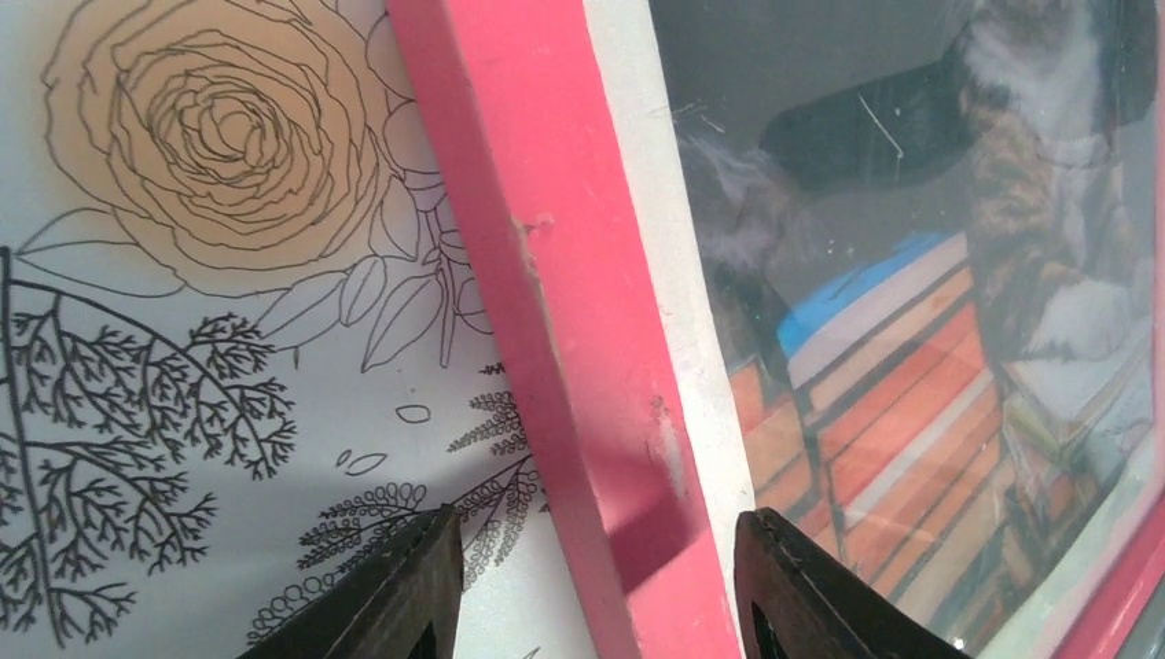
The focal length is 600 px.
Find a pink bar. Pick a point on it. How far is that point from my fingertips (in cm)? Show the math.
Where the fingertips would meet: pixel (596, 542), depth ≈ 9.5 cm
Pink bar: pixel (499, 55), depth ≈ 7.8 cm
Forward = object depth − fingertip depth = 7.8 − 9.5 = -1.7 cm
Right of the fingertips ≈ -1.3 cm
Down from the fingertips ≈ -7.0 cm
Distance = √(forward² + right² + down²) = √((-1.7)² + (-1.3)² + (-7.0)²) = 7.3 cm
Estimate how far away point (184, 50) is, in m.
0.074
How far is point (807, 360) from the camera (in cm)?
13.8
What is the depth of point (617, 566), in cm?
9.6
